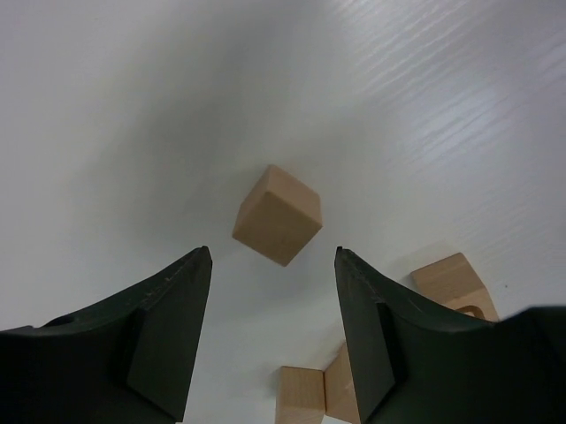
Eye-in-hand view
**If this were one lens of a stereo pair, which would show the smaller disparity between left and right images: the light-tan wooden block located at (302, 384) or the plain cube located at (279, 215)?
Options: the plain cube | the light-tan wooden block**
the light-tan wooden block

**If someone denied that the plain cube located at (279, 215) is farther from the camera than the light-tan wooden block located at (302, 384), would they be wrong or right?
Options: wrong | right**
right

